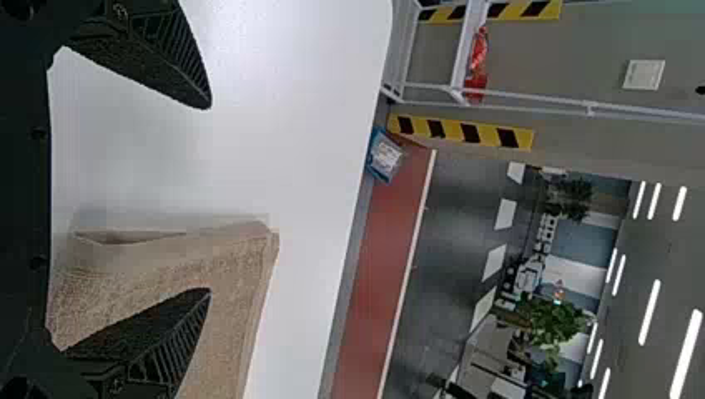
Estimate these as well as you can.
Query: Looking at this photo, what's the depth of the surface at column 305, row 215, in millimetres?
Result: 359 mm.
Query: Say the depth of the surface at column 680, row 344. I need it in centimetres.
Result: 494.0 cm.
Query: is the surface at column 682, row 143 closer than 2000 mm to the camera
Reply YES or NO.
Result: YES.
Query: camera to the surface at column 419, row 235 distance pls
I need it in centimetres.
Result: 310.5 cm.
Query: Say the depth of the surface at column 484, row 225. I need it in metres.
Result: 5.335 m.
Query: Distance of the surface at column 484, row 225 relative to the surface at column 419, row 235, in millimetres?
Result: 2623 mm.
